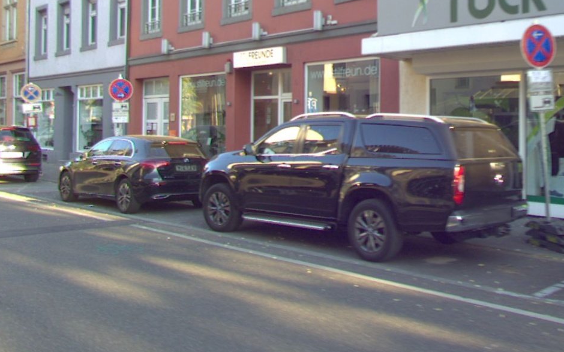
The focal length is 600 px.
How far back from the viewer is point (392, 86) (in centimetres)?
1219

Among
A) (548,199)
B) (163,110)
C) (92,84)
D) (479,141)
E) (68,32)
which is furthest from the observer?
(68,32)

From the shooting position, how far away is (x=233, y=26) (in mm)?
16442

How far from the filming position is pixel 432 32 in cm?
977

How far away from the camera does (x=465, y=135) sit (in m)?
6.71

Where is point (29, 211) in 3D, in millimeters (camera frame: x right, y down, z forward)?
(-4612, 602, 12312)

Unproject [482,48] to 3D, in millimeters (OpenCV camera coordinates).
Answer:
(3464, -2131, 9885)

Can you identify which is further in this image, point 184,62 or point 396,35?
point 184,62

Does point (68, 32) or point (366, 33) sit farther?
point (68, 32)

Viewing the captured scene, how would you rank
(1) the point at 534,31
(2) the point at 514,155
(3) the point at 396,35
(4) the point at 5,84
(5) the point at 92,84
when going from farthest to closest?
(4) the point at 5,84
(5) the point at 92,84
(3) the point at 396,35
(1) the point at 534,31
(2) the point at 514,155

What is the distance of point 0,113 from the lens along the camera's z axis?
3260 cm

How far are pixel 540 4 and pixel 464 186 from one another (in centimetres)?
321

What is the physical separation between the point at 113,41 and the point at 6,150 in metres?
5.71

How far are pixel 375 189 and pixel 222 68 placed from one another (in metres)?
10.3

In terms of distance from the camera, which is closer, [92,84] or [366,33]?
[366,33]

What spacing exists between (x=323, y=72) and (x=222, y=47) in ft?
13.1

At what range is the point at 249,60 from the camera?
15.6 m

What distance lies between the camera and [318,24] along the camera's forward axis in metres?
13.5

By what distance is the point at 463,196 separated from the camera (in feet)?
20.6

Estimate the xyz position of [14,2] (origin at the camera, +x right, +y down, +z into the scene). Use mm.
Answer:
(-12358, -8023, 30036)

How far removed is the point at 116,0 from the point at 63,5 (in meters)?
4.41

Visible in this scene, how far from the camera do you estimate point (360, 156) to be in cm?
755

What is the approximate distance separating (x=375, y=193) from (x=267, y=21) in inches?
353
